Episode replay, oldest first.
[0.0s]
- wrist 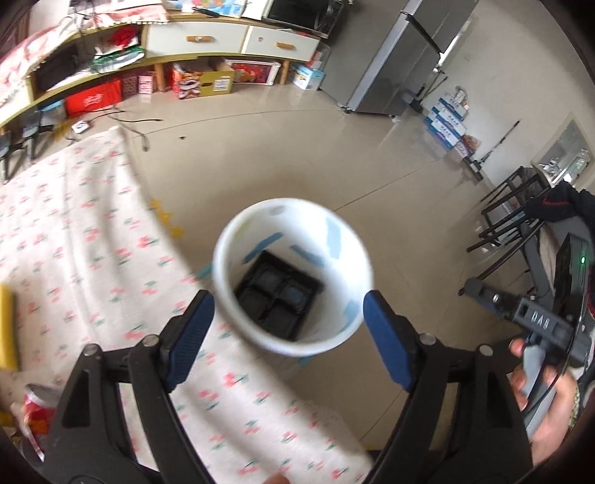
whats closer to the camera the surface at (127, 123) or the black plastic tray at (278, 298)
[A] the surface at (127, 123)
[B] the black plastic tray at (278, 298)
B

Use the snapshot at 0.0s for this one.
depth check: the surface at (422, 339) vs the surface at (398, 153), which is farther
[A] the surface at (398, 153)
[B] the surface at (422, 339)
A

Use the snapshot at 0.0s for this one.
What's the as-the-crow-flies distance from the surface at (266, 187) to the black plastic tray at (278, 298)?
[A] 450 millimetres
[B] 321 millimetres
A

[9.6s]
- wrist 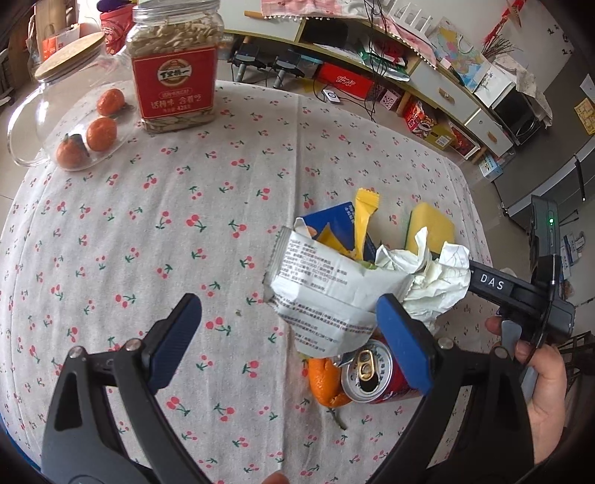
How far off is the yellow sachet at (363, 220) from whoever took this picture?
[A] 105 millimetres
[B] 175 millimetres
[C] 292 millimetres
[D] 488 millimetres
B

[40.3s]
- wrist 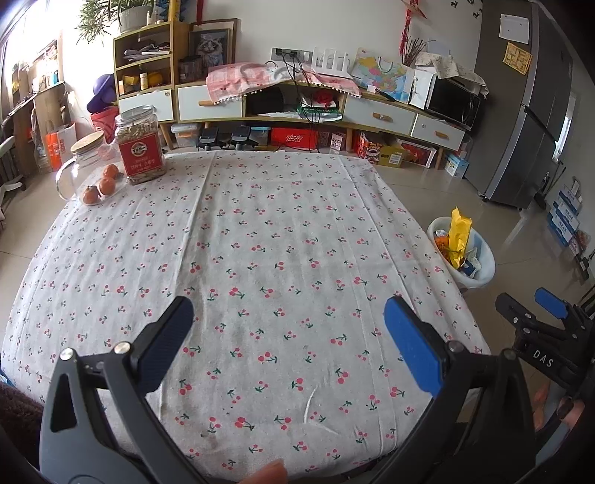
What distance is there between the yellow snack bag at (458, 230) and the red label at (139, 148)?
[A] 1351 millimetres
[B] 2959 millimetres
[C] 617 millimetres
C

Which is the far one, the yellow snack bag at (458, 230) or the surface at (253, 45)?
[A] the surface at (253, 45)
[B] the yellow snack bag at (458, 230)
A

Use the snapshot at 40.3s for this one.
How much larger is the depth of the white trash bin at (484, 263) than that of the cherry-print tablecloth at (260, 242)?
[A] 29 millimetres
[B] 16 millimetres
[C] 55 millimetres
C

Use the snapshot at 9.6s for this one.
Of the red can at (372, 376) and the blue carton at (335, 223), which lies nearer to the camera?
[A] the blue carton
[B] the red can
B

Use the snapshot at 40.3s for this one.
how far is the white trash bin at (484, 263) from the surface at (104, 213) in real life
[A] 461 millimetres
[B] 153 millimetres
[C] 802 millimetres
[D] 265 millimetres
C

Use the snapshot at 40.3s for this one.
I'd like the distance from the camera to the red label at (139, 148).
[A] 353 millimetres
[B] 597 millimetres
A

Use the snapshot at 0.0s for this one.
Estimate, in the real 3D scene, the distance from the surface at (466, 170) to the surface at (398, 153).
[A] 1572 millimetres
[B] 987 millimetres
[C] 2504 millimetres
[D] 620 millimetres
A

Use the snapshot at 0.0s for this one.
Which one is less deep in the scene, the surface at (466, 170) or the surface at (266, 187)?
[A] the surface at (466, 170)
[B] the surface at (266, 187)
B

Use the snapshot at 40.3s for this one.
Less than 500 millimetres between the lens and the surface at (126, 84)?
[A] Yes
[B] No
B

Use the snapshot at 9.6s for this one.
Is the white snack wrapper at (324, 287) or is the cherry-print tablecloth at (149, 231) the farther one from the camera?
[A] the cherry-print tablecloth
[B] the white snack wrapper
A

